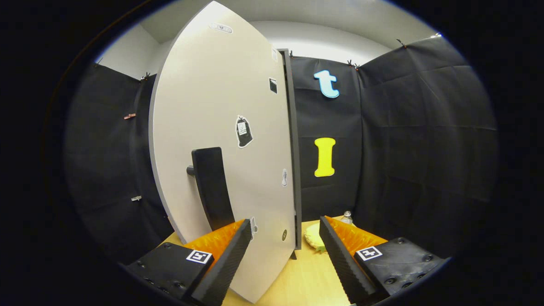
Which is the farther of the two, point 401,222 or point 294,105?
point 401,222

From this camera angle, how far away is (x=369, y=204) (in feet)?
3.10

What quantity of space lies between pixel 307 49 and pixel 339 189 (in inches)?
53.77

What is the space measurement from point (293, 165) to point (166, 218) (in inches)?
39.79

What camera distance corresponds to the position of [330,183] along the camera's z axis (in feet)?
3.44

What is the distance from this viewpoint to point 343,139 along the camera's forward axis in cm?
102.1

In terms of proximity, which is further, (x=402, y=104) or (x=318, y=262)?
(x=402, y=104)

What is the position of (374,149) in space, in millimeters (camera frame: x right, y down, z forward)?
(748, -34, 918)

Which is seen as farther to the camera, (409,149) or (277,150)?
(409,149)

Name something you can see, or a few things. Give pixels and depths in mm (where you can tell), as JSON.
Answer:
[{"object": "small clear bottle", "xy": [347, 216]}, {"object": "pale wooden table", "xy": [303, 279]}, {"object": "shoe cabinet", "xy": [296, 169], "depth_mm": 429}]

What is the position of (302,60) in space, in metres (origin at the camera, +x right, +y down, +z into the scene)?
(0.217, -0.830, 0.946)

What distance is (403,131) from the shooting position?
64.7 cm

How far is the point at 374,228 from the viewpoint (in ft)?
2.77

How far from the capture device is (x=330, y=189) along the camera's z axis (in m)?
1.05

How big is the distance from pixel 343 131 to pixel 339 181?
17.08 inches

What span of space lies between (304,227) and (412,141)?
2.899 ft

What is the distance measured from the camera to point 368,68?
0.82 metres

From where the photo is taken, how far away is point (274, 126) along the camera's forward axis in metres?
0.34
